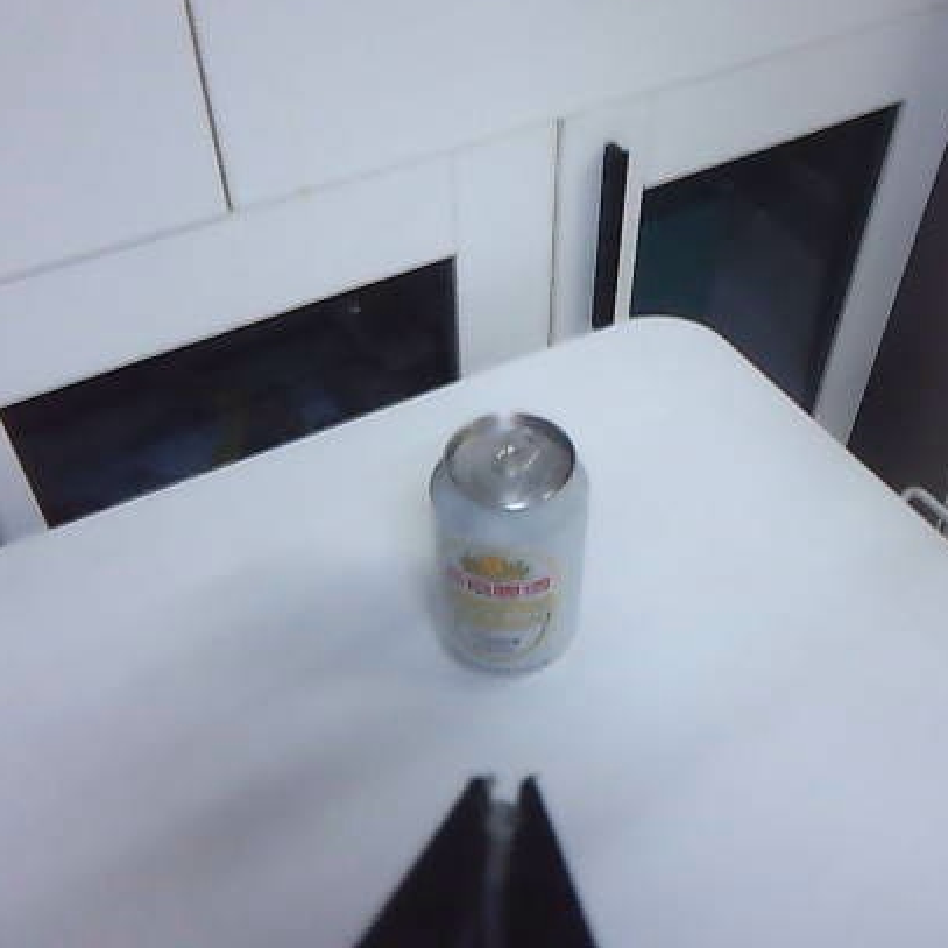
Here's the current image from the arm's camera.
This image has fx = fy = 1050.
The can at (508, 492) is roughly 60 millimeters across.
